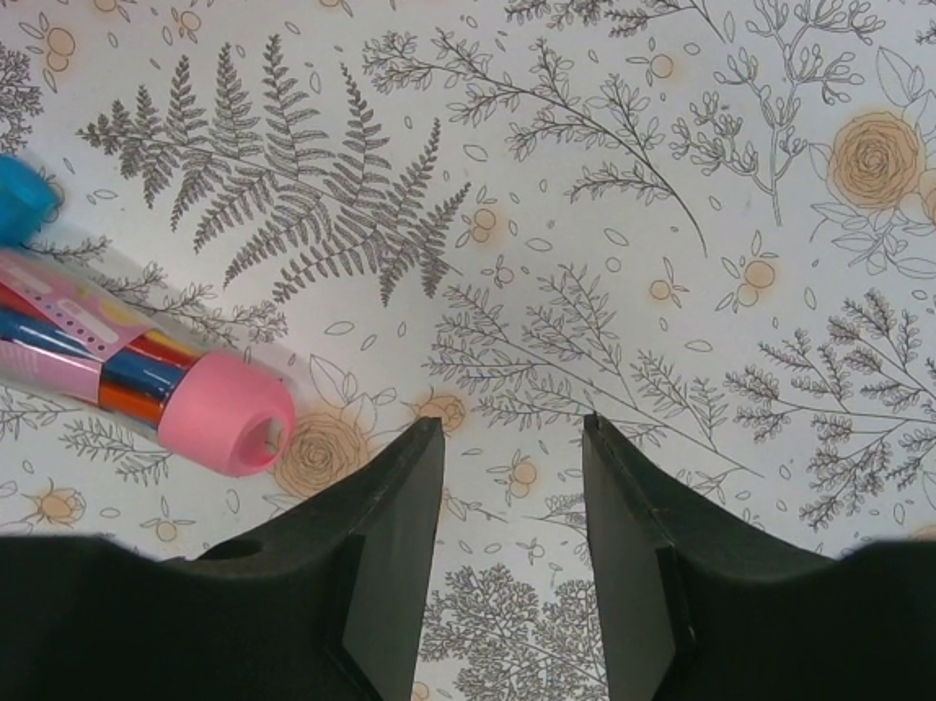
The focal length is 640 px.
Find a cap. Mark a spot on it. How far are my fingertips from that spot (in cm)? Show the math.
Where the fingertips would meet: pixel (511, 430), depth ≈ 14.9 cm
Cap: pixel (229, 418), depth ≈ 23.4 cm
Forward = object depth - fingertip depth = 23.4 - 14.9 = 8.5 cm
Right of the fingertips ≈ -10.4 cm
Down from the fingertips ≈ 0.7 cm
Distance = √(forward² + right² + down²) = √(8.5² + (-10.4)² + 0.7²) = 13.4 cm
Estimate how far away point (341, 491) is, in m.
0.10
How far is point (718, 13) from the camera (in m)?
0.25
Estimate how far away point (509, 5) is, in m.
0.25
